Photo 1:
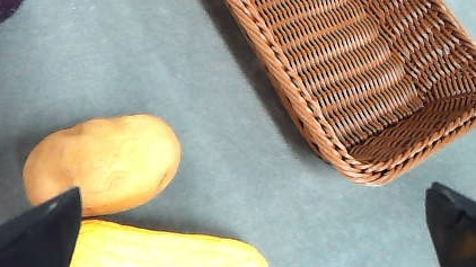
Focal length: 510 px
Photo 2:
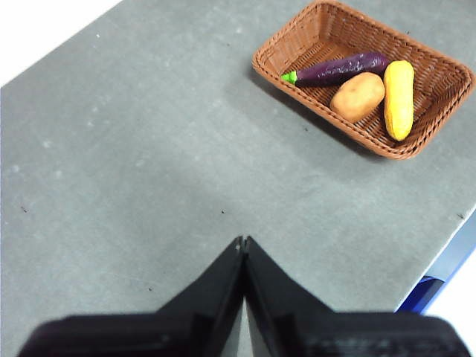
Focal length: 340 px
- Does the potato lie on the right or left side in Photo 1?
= left
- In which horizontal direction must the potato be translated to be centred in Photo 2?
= left
